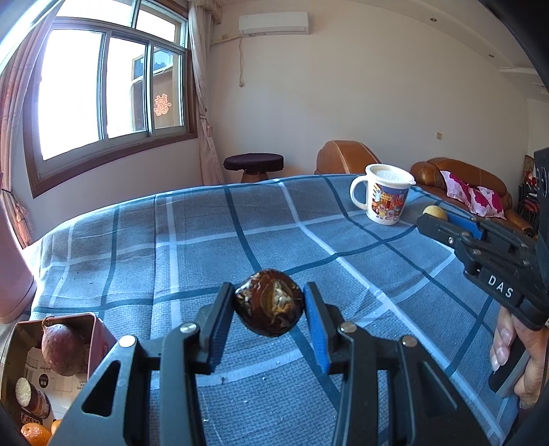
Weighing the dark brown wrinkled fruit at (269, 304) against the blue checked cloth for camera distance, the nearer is the dark brown wrinkled fruit.
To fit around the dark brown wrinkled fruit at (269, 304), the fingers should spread 37 millimetres.
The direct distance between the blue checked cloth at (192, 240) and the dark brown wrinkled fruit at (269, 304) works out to 231 millimetres.
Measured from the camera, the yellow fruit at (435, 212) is 138 millimetres away.
